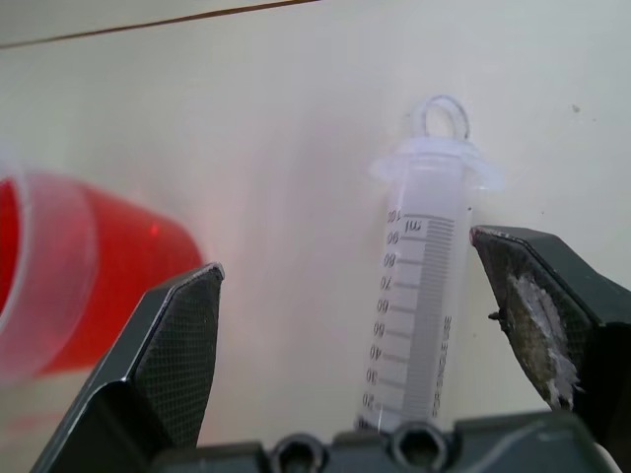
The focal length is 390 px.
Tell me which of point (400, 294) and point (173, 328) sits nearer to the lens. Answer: point (173, 328)
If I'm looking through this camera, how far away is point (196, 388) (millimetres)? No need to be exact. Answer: 76 mm
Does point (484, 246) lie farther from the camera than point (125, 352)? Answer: yes
